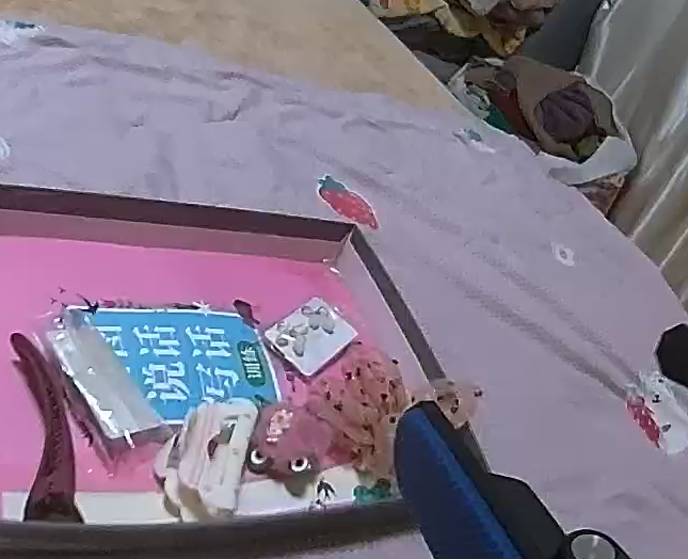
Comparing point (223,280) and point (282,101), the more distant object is point (282,101).
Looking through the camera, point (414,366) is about 44 cm away.
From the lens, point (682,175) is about 158 cm away.
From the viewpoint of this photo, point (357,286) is 50 cm away.
